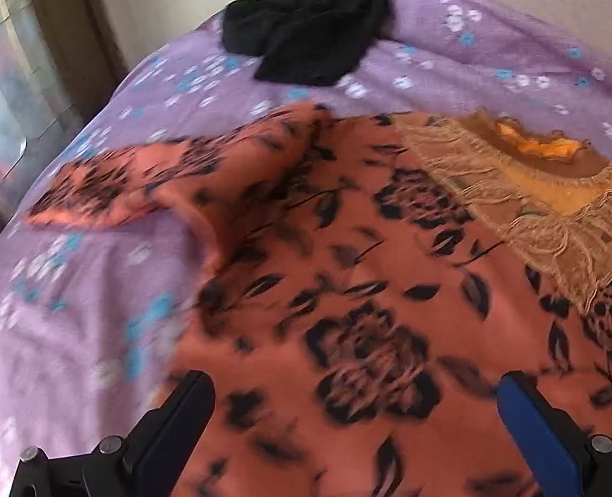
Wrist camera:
In this picture, how far from the camera is the purple flowered bedspread at (83, 316)?
25.3 cm
Work out which of the point at (110, 88) and the black garment at (310, 19) is closer to the camera.
the black garment at (310, 19)
What's the camera's distance to the point at (513, 282)?
18.5 cm
Need depth of the point at (532, 100) from the camera.
33.4 cm
Tell me the distance from the viewpoint to the point at (451, 465).
14.4 cm
The purple flowered bedspread at (83, 316) from the black garment at (310, 19), distance?
47.8 cm
